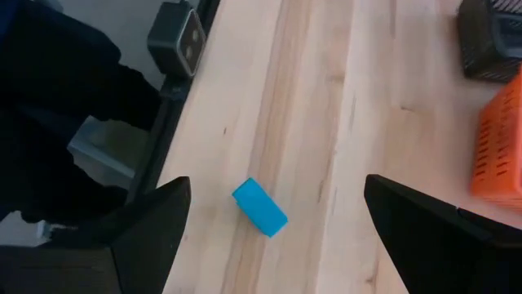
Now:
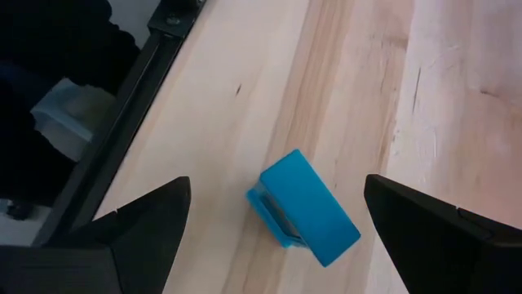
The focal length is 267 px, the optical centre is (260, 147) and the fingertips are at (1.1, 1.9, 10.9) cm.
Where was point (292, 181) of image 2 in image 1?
[251, 196]
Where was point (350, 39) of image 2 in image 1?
[301, 82]
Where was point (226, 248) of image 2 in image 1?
[226, 239]
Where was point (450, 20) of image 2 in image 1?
[377, 57]
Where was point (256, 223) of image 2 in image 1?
[245, 222]
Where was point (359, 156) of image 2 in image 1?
[311, 167]
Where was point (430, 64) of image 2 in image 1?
[362, 92]
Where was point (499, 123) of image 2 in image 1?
[414, 130]
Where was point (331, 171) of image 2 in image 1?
[292, 181]
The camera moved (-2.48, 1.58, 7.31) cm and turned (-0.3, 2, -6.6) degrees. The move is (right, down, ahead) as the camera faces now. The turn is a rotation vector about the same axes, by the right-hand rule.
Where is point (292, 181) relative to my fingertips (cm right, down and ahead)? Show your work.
Match in image 1: (251, 196)
Lens distortion: small
Corrected for the turn = (251, 196) rotated by (0.3, -2, 6.6) degrees = (236, 193)
Shift in x = 236 - 292 = -56 px
Pixels from centre = 236 - 260 = -24 px
Depth = (focal length * move right - pixels from centre * move ahead) / shift = (267 * (-2.48) - (-24) * 7.31) / (-56) = (-662.16 - (-175.44)) / (-56) = -486.72 / (-56) = 8.7 cm
Right of the camera = (x - centre x) * depth / focal length = (292 - 260) * 8.7 / 267 = 1.0 cm
Down from the camera = (y - centre y) * depth / focal length = (181 - 147) * 8.7 / 267 = 1.1 cm
Offset = (right, down, depth) - fingertips = (1.0, 1.1, 8.7) - (1.1, 1.9, 10.9) = (-0.1, -0.8, -2.2) cm
Is that point where the fingertips would close? maybe
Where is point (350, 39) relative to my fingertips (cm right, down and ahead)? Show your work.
Match in image 1: (301, 82)
Lens distortion: small
Corrected for the turn = (301, 82) rotated by (0.3, -2, 6.6) degrees = (299, 85)
Shift in x = 299 - 350 = -51 px
Pixels from centre = 299 - 260 = 39 px
Depth = (focal length * move right - pixels from centre * move ahead) / shift = (267 * (-2.48) - 39 * 7.31) / (-51) = (-662.16 - 285.09) / (-51) = -947.25 / (-51) = 18.6 cm
Right of the camera = (x - centre x) * depth / focal length = (350 - 260) * 18.6 / 267 = 6.3 cm
Down from the camera = (y - centre y) * depth / focal length = (39 - 147) * 18.6 / 267 = -7.5 cm
Offset = (right, down, depth) - fingertips = (6.3, -7.5, 18.6) - (1.1, 1.9, 10.9) = (5.2, -9.4, 7.7) cm
Is that point where the fingertips would close? no
